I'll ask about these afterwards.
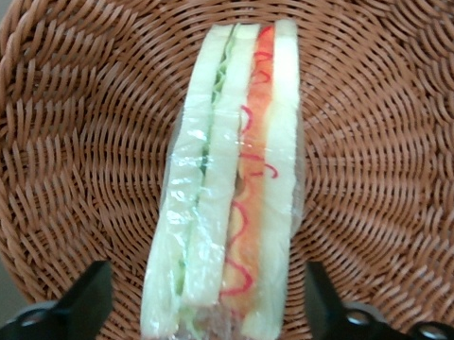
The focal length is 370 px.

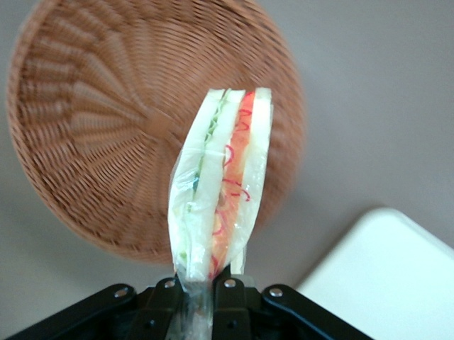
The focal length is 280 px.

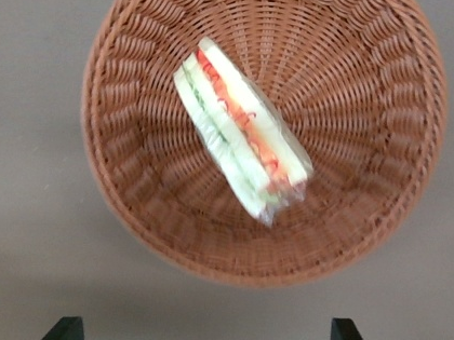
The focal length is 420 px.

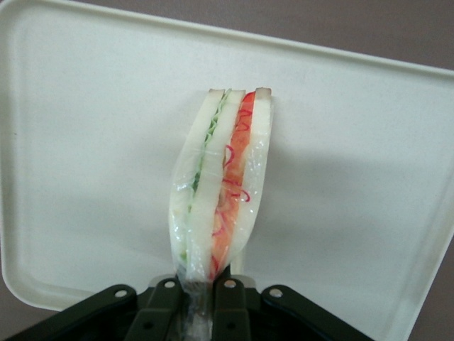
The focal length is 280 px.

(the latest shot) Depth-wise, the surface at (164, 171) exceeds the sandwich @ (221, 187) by 98 mm.
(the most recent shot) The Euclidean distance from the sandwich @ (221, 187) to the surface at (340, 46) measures 148 mm.
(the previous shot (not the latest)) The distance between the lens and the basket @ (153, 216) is 384 mm.
